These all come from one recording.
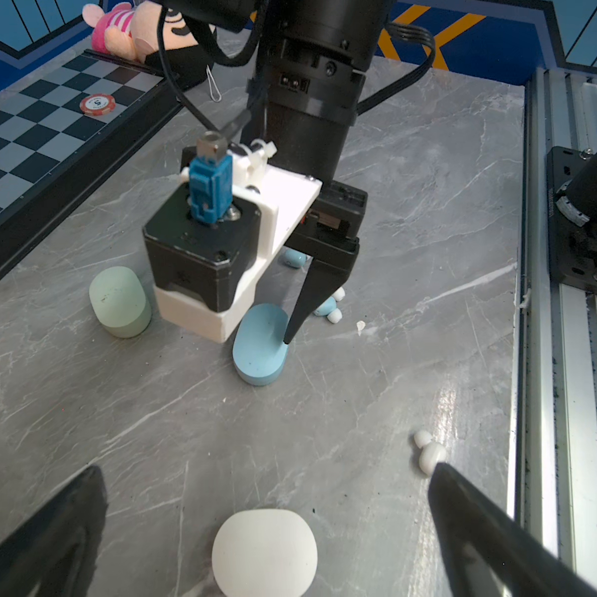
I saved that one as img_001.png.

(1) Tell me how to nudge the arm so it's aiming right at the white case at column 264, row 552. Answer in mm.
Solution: 1 to the left; 117 down
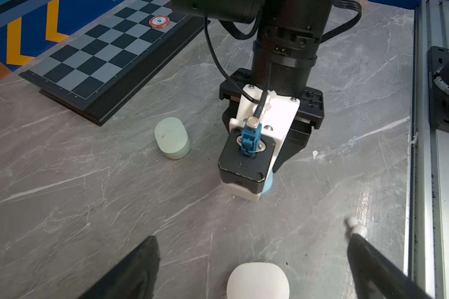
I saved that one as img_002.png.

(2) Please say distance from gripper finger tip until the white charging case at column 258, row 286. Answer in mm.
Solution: 124
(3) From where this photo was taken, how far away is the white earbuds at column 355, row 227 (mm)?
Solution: 223
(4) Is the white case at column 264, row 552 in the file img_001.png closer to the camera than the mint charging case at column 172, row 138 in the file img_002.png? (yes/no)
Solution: yes
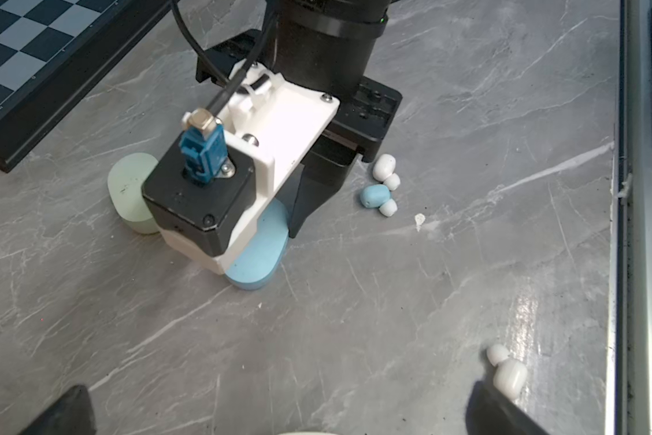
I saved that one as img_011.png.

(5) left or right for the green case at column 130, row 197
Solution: left
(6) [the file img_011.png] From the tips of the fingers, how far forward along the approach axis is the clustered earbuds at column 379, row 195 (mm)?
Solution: 184
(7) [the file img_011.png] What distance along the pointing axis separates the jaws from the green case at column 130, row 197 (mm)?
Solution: 181
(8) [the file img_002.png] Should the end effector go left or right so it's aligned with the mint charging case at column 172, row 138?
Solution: left
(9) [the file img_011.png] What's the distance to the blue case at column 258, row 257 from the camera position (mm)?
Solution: 243
